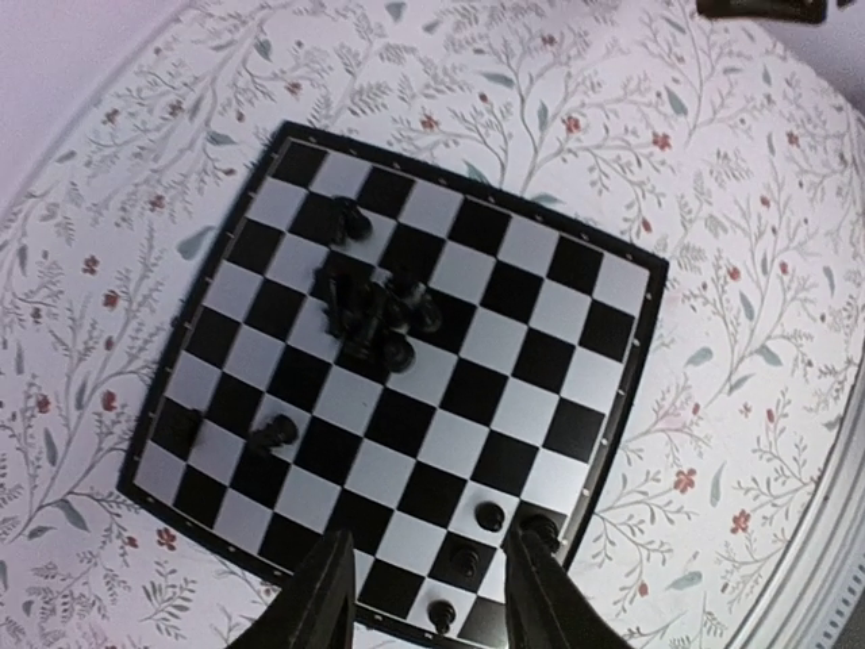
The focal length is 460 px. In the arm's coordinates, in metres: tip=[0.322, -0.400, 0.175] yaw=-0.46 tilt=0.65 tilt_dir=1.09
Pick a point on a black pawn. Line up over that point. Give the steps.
Black pawn: pixel (439, 611)
Where the gripper would land: (426, 468)
Offset right in the image ≈ 0.006 m
Offset up in the image ≈ -0.085 m
Image right, in the arm's axes = (cos(yaw), sin(yaw)) = (cos(-0.46), sin(-0.46)) = (0.896, -0.444)
Image up, in the arm's axes = (-sin(yaw), cos(yaw)) = (0.444, 0.896)
Move = offset right · image right + offset up · image up = 0.006 · (0.896, -0.444) + (-0.085) · (0.444, 0.896) = (-0.032, -0.079) m
Goal = tip + move = (0.322, -0.400) + (-0.032, -0.079) = (0.290, -0.479) m
Length of the move = √((-0.032)² + (-0.079)²) = 0.085 m
Already lined up (within 0.02 m)? 0.085 ≥ 0.02, so no
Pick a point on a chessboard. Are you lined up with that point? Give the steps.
Chessboard: pixel (469, 440)
Where the gripper would land: (426, 468)
Offset right in the image ≈ 0.025 m
Offset up in the image ≈ 0.016 m
Image right, in the arm's axes = (cos(yaw), sin(yaw)) = (cos(-0.46), sin(-0.46)) = (0.896, -0.444)
Image up, in the arm's axes = (-sin(yaw), cos(yaw)) = (0.444, 0.896)
Move = offset right · image right + offset up · image up = 0.025 · (0.896, -0.444) + 0.016 · (0.444, 0.896) = (0.030, 0.003) m
Goal = tip + move = (0.322, -0.400) + (0.030, 0.003) = (0.352, -0.397) m
Length of the move = √(0.030² + 0.003²) = 0.030 m
Lined up (within 0.02 m)? 0.030 ≥ 0.02, so no
